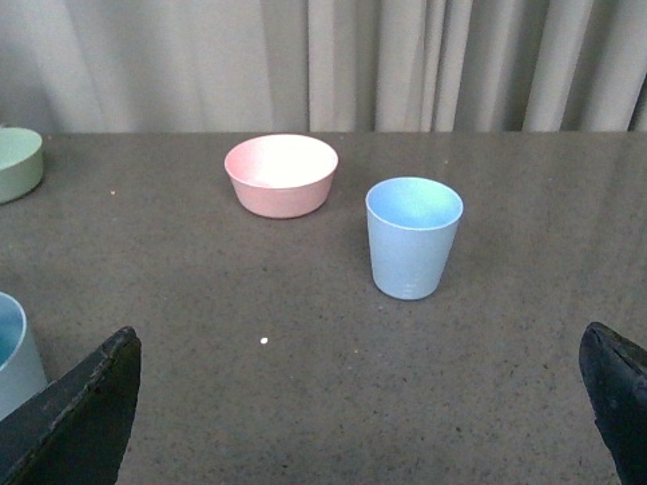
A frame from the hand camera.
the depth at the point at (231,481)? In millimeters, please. 324 mm
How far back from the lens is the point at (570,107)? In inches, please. 29.0 in
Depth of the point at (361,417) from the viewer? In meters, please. 0.363 m
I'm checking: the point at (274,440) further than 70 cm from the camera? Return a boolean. false
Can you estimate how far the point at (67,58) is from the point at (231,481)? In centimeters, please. 60.5 cm
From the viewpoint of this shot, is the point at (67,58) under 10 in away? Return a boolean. false
